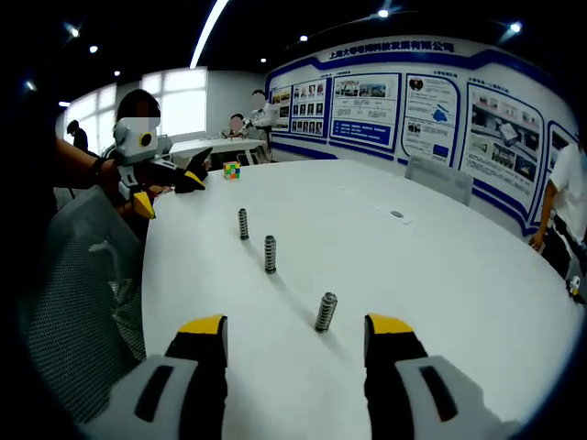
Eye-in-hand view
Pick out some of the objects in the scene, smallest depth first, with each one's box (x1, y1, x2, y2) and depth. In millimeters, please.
metal spring: [315, 292, 338, 333], 168 mm
metal spring: [264, 236, 276, 273], 251 mm
metal spring: [238, 208, 249, 240], 324 mm
colorful puzzle cube: [223, 161, 240, 180], 676 mm
gray mesh chair: [404, 156, 473, 205], 790 mm

